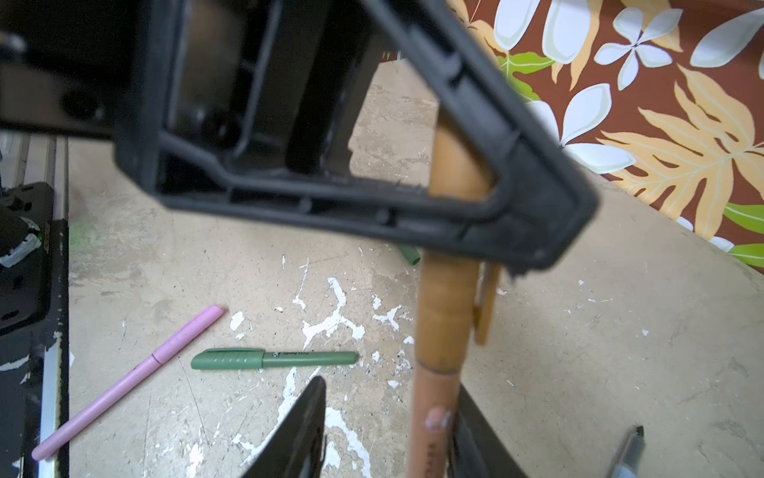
| tool-frame up/down offset to the brown pen cap | 49 mm up |
| gripper lateral delta to the green pen near 310,359 | 60 mm to the left |
| the pink pen near 119,390 left-right relation to gripper | left |
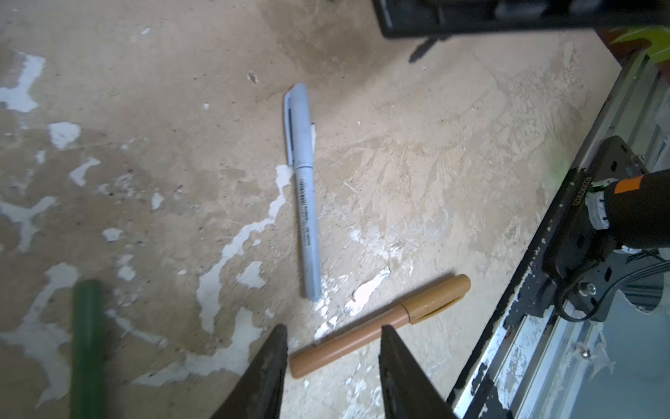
| tool-frame up/down offset to the light blue cap | 64 mm up |
| gripper lateral delta to the light blue cap | 21 mm to the left |
